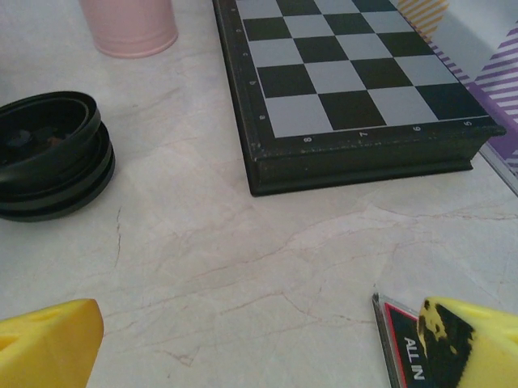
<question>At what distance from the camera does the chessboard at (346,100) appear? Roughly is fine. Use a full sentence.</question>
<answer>The camera's distance to the chessboard comes out to 24 cm.</answer>
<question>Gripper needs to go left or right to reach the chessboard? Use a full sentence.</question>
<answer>Relative to the end effector, the chessboard falls on the right.</answer>
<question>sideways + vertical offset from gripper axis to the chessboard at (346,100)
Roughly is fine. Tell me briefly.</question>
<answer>It's 7 cm to the right and 3 cm up.</answer>
